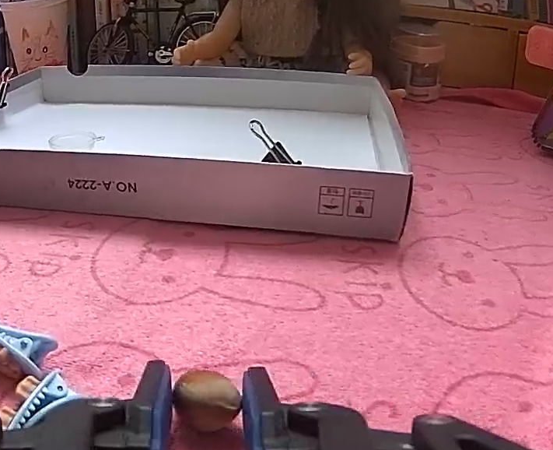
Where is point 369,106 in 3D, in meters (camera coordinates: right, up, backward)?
(0.079, 0.100, -0.479)

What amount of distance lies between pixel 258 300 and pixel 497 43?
1.540 feet

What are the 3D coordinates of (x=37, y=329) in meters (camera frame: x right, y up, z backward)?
(-0.090, -0.040, -0.205)

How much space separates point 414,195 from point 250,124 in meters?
0.154

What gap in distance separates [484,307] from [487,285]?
2.0 cm

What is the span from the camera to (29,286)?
232 millimetres

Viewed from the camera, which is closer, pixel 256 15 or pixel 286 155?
pixel 286 155

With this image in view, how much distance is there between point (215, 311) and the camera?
0.228m

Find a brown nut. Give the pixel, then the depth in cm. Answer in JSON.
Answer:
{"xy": [206, 400], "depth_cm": 15.1}

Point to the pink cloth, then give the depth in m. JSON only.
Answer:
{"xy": [484, 303], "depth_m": 0.242}

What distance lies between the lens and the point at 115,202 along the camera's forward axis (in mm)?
288

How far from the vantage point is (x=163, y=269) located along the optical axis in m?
0.253

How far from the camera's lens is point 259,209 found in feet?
0.928

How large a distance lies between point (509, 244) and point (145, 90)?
0.335 metres

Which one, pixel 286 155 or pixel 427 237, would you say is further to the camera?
pixel 286 155

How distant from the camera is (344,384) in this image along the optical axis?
0.193 m

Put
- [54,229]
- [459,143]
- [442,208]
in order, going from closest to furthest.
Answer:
[54,229] → [442,208] → [459,143]

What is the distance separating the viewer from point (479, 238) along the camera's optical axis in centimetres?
29.8

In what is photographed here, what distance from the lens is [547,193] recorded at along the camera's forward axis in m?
0.360
